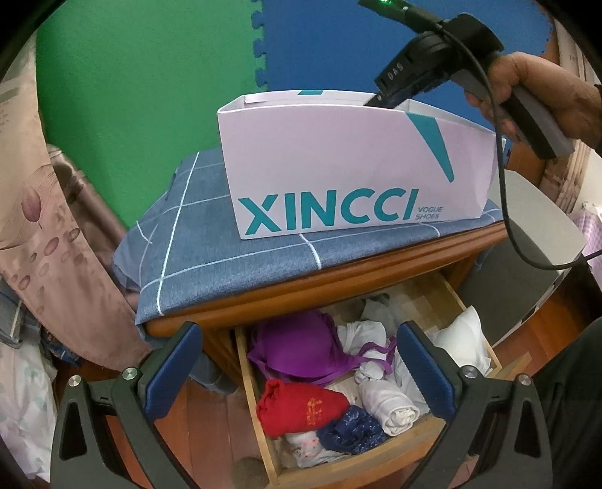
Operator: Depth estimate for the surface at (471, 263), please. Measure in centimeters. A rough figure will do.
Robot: 32 centimeters from the camera.
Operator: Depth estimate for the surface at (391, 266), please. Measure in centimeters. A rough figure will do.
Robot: 19 centimeters from the camera.
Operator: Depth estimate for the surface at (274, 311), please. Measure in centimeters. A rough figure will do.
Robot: 18 centimeters from the camera.
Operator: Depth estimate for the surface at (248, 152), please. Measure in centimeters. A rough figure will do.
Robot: 15 centimeters from the camera.
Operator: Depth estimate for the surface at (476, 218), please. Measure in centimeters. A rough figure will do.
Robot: 23 centimeters from the camera.
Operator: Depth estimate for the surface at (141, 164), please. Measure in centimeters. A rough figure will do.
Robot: 45 centimeters from the camera.
